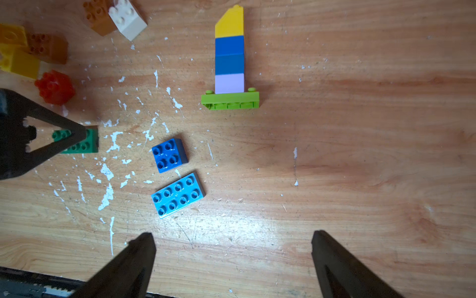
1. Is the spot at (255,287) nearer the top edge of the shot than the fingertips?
Nope
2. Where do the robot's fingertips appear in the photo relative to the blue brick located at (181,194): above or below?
Below
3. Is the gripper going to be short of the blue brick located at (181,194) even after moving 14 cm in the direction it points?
Nope
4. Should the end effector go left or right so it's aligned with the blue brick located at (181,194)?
Left
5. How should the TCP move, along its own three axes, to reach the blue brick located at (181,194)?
Left by 6.6 cm, then down by 5.7 cm, then forward by 9.8 cm
